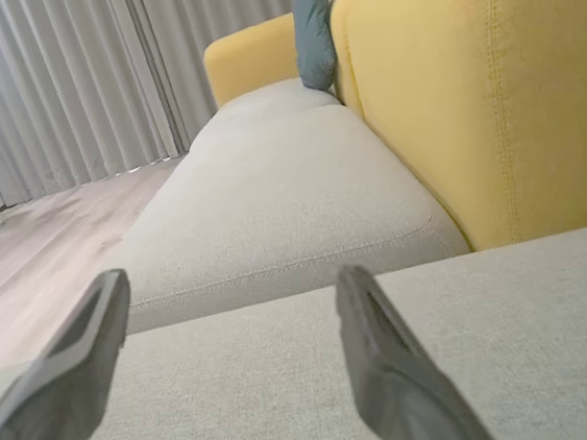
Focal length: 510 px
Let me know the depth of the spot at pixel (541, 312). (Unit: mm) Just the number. 359
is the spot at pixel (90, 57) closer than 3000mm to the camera no
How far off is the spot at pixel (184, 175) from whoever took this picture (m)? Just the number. 1.230
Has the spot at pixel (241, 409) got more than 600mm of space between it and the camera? no
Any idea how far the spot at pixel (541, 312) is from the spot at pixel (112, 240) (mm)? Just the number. 2082
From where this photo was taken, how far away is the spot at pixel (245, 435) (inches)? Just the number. 12.1
